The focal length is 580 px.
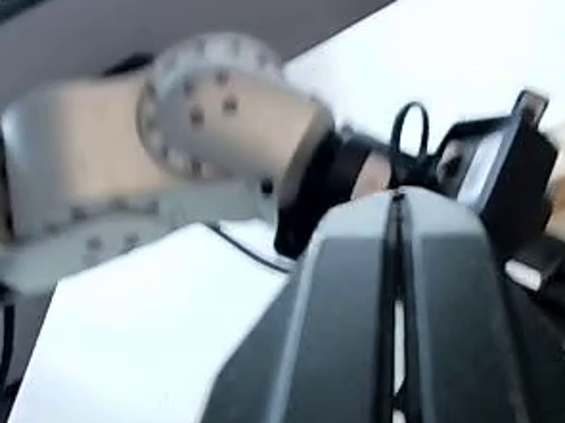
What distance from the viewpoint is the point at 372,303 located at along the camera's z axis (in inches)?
2.70

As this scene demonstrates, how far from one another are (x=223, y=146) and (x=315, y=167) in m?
0.035

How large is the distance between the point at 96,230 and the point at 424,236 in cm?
18.7

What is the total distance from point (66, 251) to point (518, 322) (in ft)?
0.696

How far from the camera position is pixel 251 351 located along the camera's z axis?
6.9 centimetres

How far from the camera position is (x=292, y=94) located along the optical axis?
22.7 centimetres

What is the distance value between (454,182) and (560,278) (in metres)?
0.049

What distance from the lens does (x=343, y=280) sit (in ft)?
0.236

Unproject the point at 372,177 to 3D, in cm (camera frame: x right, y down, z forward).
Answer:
(3.5, -1.3, 22.0)

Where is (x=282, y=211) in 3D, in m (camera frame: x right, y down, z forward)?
(0.001, 0.000, 0.233)

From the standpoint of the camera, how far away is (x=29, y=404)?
38.7 cm

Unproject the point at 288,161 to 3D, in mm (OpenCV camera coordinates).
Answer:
(3, -19, 221)

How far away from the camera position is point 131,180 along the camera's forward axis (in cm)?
23.2

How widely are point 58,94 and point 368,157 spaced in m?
0.118

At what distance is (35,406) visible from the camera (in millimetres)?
381

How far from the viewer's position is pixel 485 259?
0.072 m

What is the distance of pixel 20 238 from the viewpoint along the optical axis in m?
0.241
